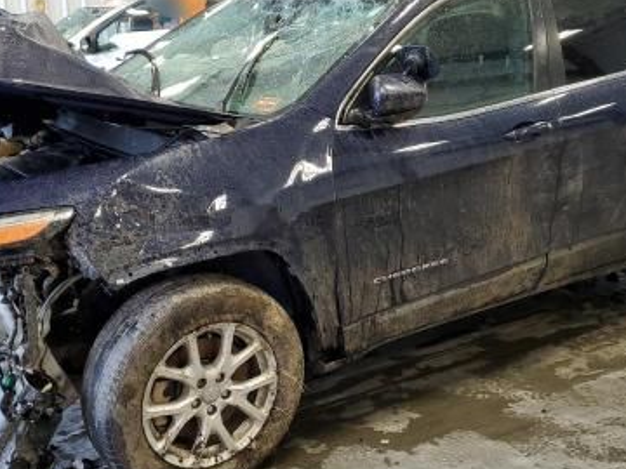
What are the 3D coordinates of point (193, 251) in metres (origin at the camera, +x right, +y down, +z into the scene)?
(-0.36, 0.05, 2.62)

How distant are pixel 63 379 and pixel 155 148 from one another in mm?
758

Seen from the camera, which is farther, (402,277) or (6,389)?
(402,277)

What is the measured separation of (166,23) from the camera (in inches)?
415

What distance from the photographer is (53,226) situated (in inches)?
96.0

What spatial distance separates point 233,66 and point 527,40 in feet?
3.74

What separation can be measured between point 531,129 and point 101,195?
167 centimetres

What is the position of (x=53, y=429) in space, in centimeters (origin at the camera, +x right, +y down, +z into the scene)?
(-77, 58, 260)

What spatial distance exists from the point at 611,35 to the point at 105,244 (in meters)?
2.36

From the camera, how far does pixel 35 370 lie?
2556mm

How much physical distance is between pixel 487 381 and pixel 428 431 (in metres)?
0.51

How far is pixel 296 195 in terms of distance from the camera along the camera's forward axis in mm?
2789

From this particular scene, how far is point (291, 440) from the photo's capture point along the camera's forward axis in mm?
3153

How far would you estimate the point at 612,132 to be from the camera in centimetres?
360

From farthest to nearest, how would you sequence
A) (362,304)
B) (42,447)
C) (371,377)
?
(371,377) > (362,304) > (42,447)

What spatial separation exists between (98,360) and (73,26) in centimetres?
907

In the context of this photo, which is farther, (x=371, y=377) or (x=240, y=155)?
(x=371, y=377)

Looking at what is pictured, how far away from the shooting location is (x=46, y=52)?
2576 mm

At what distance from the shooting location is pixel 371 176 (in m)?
2.94

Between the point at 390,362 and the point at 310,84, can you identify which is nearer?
the point at 310,84

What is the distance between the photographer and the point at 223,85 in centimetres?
328

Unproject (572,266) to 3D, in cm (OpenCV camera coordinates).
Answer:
(108, 13, 368)

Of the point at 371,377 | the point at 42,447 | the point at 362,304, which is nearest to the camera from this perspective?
the point at 42,447
